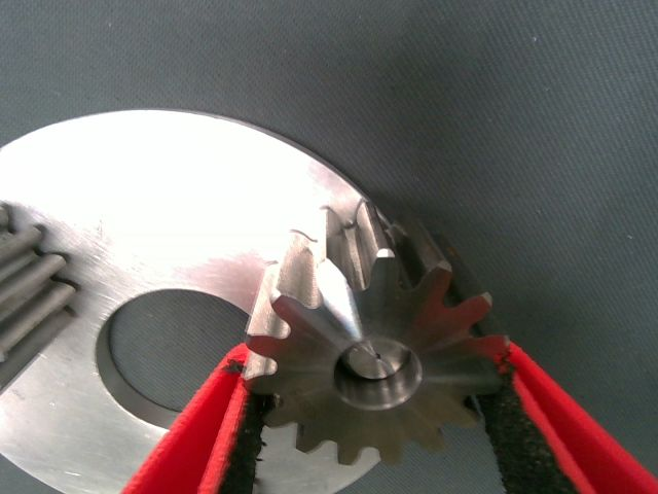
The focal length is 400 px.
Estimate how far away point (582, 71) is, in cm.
9.4
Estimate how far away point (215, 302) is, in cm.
11.0
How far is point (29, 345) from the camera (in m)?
0.088
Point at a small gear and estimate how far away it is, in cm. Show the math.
Position in the image: (362, 354)
Opposite edges: (302, 450), (436, 248)
Span in pixels = sqrt((436 - 302)^2 + (450 - 248)^2) = 242 px
Physical span: about 4.8 cm
Distance from the camera = focal length * physical span / span in pixels = 400 * 4.8 / 242 = 7.9 cm
